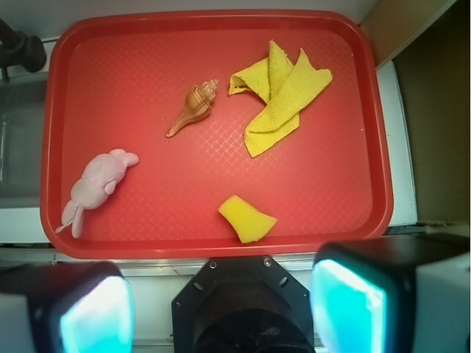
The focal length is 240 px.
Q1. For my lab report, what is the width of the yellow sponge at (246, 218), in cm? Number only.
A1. 4

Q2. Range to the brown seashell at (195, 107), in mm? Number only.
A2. 291

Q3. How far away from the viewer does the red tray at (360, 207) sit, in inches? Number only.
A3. 12

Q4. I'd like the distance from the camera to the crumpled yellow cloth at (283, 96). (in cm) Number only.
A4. 30

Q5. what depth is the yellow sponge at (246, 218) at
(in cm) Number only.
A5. 27

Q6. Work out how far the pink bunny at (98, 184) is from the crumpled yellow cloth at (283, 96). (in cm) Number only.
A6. 24

